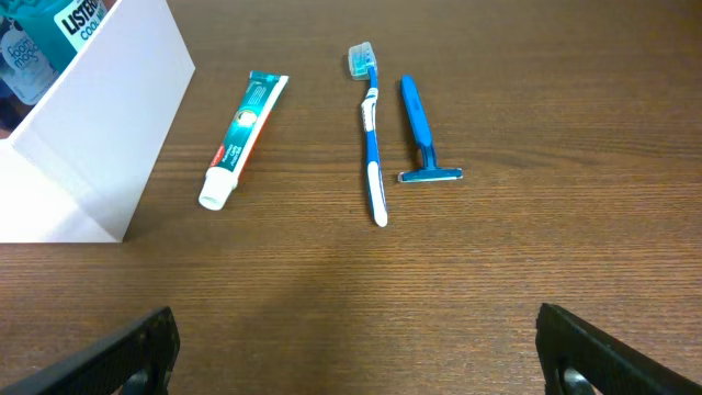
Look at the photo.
### From the spot where the gripper fingertips meet, where is the toothpaste? I want three numbers in millimetres, along the camera axes x forward, y right, z down.
(216, -70, -133)

### Assuming camera axes x forward, y right, z down, what's the position vector of the teal mouthwash bottle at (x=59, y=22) with respect to the gripper fingertips, in millimetres?
(119, -174, -140)

